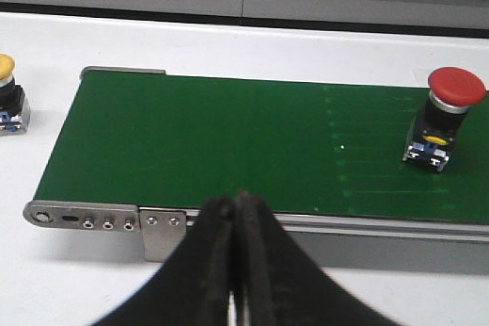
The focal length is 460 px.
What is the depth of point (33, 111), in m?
0.487
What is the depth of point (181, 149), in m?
0.366
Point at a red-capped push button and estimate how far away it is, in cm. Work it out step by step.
Location: (456, 86)
Edges: (430, 86), (484, 86)
Apparent size = 484 - 430 = 54 px
Real size ~ 3.8 cm
Distance = focal length * real size / apparent size = 460 * 3.8 / 54 = 32.4 cm
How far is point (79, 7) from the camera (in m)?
0.616
